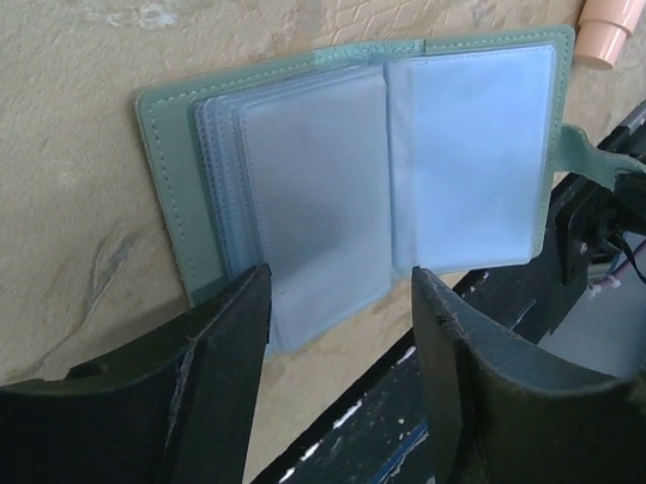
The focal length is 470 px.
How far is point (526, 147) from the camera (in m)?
0.173
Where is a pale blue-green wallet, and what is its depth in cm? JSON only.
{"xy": [348, 165], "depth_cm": 15.5}
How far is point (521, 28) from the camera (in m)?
0.238
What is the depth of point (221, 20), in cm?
12.9
